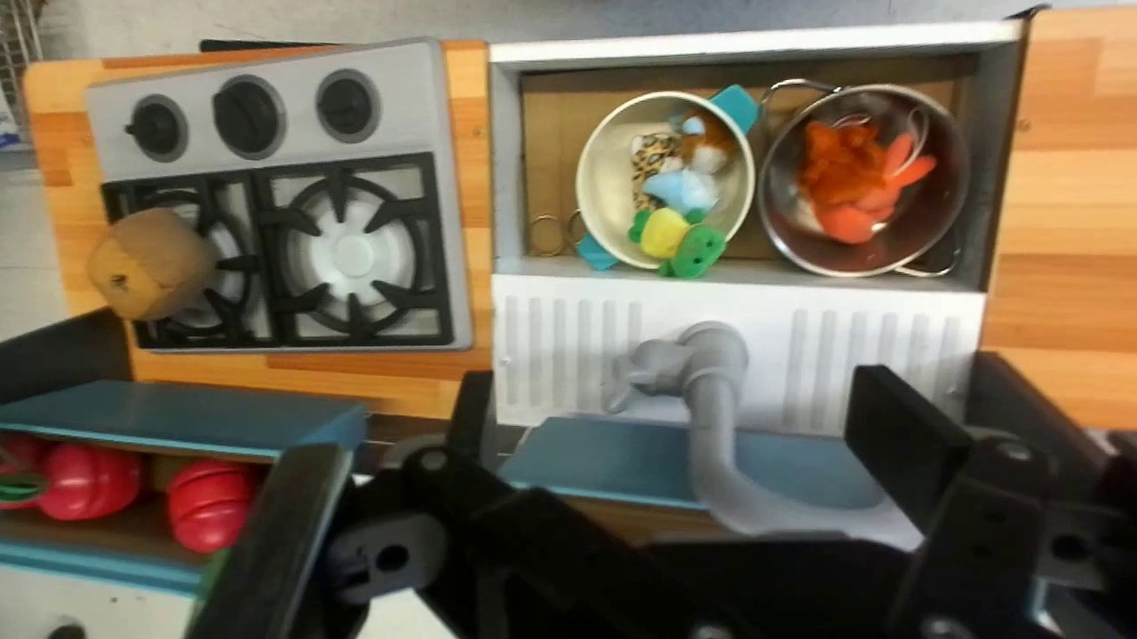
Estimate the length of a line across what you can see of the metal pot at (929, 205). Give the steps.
Actual size ≈ 13.2 cm
Edge pixels: (759, 175), (966, 184)
Size in the image = √((966 − 759)² + (184 − 175)²) = 207 px
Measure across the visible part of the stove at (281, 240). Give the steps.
Actual size ≈ 21.8 cm
Edge pixels: (263, 62), (293, 348)
Size in the image = √((293 − 263)² + (348 − 62)²) = 288 px
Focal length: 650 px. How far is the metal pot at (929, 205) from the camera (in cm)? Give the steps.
Depth = focal length × actual size / size in the image = 650 × 13.2 / 207 = 41.4 cm
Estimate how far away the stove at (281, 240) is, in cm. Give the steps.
Depth = focal length × actual size / size in the image = 650 × 21.8 / 288 = 49.2 cm
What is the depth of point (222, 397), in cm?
52.9
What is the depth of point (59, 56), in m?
1.197
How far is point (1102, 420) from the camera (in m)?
0.409
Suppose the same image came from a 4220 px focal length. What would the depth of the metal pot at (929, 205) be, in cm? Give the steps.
Depth = focal length × actual size / size in the image = 4220 × 13.2 / 207 = 269.1 cm
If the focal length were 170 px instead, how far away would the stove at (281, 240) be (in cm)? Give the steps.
Depth = focal length × actual size / size in the image = 170 × 21.8 / 288 = 12.9 cm
